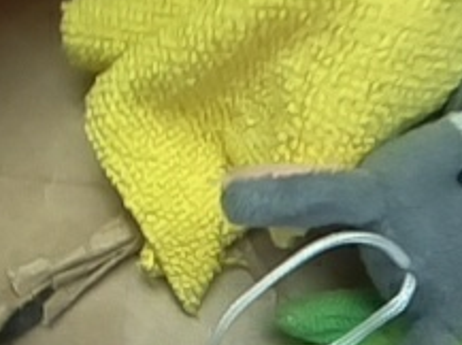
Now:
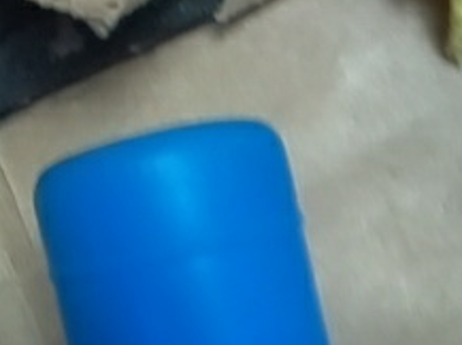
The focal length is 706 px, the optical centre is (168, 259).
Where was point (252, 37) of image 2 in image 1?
[70, 324]
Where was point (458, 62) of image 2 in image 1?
[195, 315]
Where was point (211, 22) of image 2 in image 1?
[41, 324]
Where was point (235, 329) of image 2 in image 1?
out of view
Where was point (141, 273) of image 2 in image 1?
out of view
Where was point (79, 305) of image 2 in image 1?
out of view
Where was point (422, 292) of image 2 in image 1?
out of view
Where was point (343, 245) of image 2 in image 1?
out of view
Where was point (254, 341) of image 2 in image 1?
out of view
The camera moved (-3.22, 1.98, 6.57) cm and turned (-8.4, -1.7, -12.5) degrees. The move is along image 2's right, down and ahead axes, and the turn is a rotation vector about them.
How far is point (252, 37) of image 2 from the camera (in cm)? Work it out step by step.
In image 1: (70, 324)
Lens distortion: small
With the camera's turn undone = (70, 324) rotated by (8.4, 1.7, 12.5) degrees = (91, 201)
Parallax in y = 201 - 37 = 164 px
Pixels from centre = 201 - 259 = -58 px
Depth = (focal length × move down - pixels from centre × move ahead) / parallax = (706 × 1.98 - (-58) × 6.57) / 164 = (1397.88 - (-381.06)) / 164 = 1778.94 / 164 = 10.8 cm
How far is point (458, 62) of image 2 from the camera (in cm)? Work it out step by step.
In image 1: (195, 315)
Lens distortion: too large to triangulate
Depth ≈ 10.4 cm
